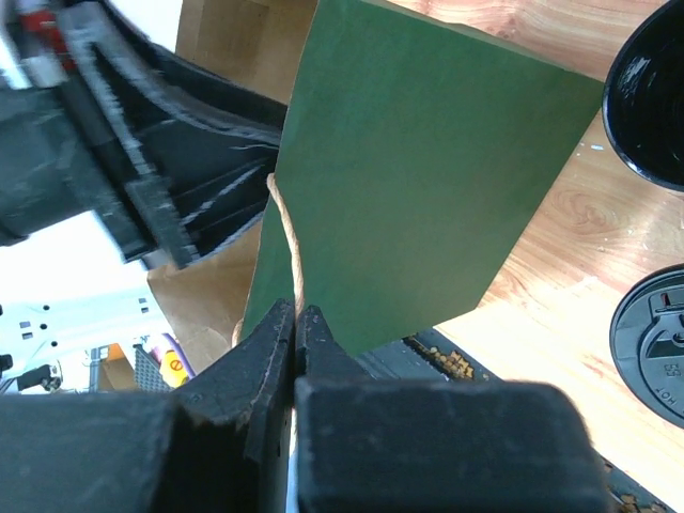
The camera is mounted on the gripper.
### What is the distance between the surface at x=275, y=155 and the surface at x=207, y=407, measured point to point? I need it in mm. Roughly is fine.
141 mm

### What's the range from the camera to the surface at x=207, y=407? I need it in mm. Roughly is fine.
69 mm

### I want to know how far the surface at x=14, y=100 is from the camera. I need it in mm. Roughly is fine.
149 mm

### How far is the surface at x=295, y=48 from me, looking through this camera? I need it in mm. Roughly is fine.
267 mm

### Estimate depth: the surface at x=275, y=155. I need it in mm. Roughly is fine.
193 mm

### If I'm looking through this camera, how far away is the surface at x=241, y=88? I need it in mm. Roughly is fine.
215 mm

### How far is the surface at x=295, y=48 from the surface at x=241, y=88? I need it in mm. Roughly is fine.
70 mm

